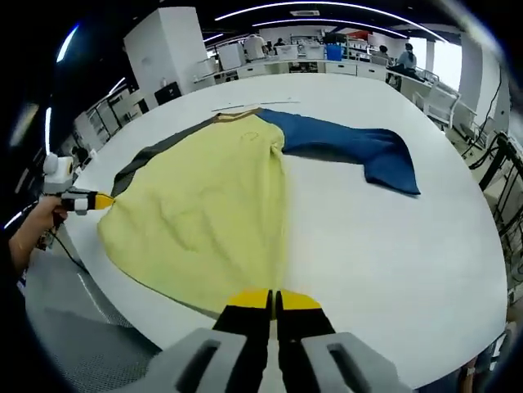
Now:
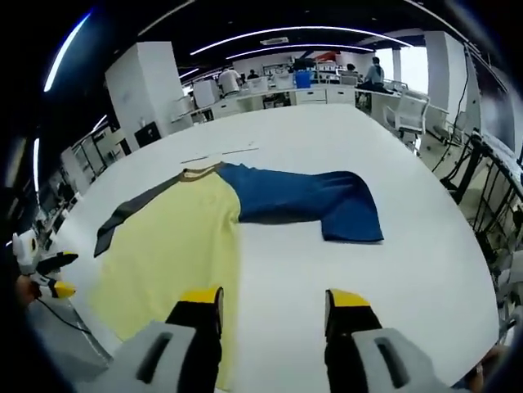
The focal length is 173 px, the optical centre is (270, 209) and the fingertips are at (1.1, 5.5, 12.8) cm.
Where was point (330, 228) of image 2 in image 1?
[372, 172]
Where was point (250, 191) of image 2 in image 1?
[294, 131]
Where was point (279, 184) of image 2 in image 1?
[323, 129]
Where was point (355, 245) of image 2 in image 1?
[395, 192]
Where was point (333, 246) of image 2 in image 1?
[375, 188]
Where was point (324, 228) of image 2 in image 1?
[366, 171]
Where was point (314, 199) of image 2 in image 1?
[357, 146]
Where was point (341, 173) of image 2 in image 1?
[383, 131]
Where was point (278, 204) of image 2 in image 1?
[322, 144]
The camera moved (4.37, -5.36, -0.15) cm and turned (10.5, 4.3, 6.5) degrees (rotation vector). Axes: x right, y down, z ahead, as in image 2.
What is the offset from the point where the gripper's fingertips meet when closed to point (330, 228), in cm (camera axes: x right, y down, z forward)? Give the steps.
Same point in image 1: (372, 172)
Lens distortion: too large to triangulate
Depth: about 22.7 cm
Right of the camera: about 8.2 cm
Down from the camera: about 2.5 cm
From the fingertips = (right, down, depth) - fingertips = (8.2, 2.5, 22.7) - (1.1, 5.5, 12.8) = (7.1, -3.0, 9.9) cm
Would the fingertips close on that exact spot? no
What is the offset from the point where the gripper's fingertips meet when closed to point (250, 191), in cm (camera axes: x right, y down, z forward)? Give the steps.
Same point in image 1: (294, 131)
Lens distortion: too large to triangulate
Depth: about 31.3 cm
Right of the camera = (x - centre x) * depth / focal length = (250 - 270) * 31.3 / 173 = -3.6 cm
Down from the camera = (y - centre y) * depth / focal length = (191 - 209) * 31.3 / 173 = -3.3 cm
From the fingertips = (right, down, depth) - fingertips = (-3.6, -3.3, 31.3) - (1.1, 5.5, 12.8) = (-4.7, -8.8, 18.5) cm
Would the fingertips close on that exact spot? no
